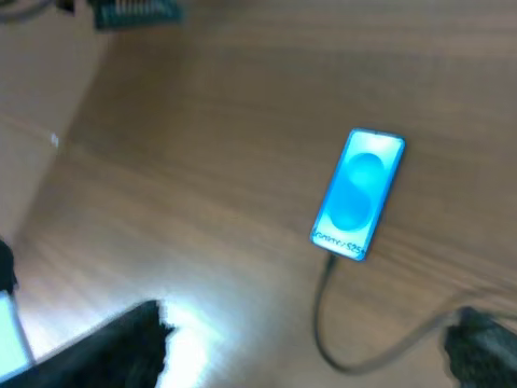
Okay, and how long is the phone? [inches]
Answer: Approximately 6.3 inches
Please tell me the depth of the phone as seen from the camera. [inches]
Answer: Approximately 16.7 inches
